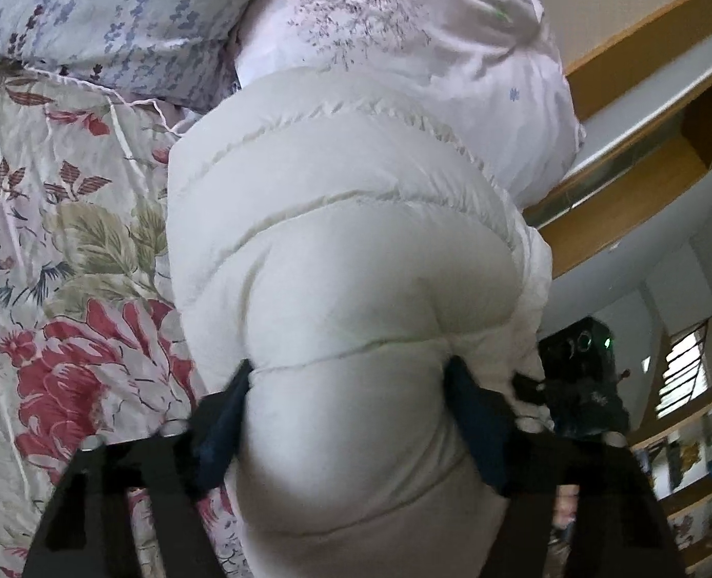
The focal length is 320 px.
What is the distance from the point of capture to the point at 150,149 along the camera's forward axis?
0.537ft

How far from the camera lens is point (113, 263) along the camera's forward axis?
123mm

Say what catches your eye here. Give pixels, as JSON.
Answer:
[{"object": "floral bedspread", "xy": [47, 256]}, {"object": "bookshelf", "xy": [698, 472]}]

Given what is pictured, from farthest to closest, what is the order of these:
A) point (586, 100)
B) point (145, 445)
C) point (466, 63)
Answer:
point (586, 100)
point (466, 63)
point (145, 445)

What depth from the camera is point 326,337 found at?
9.2 centimetres

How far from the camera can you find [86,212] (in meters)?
0.118

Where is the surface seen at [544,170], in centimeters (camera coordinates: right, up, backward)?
(27.0, 16.7, -37.0)

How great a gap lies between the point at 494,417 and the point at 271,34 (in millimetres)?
270

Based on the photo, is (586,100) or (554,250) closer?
(586,100)

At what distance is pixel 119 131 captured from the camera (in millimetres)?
148

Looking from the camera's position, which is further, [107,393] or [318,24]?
[318,24]

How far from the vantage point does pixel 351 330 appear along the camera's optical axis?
0.304 feet

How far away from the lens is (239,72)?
0.635 ft

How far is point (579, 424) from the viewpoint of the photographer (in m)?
0.198

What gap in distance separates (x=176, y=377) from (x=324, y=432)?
0.087 m

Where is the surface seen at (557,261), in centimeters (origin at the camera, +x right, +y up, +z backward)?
(114.5, 14.8, -152.5)

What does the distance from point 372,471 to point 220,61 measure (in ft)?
0.921

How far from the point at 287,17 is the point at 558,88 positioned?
1.131ft
